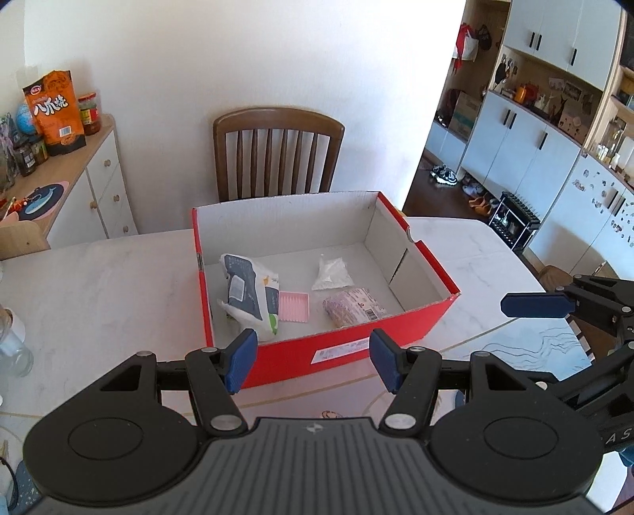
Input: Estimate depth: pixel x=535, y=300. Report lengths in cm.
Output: 15.6cm
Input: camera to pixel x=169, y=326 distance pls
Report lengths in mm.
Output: 347mm
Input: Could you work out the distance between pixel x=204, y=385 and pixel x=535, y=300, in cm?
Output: 19.6cm
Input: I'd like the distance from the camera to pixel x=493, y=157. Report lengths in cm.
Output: 200.3cm
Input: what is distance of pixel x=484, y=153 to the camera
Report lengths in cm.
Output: 208.9cm
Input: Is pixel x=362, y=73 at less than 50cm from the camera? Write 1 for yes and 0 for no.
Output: 0
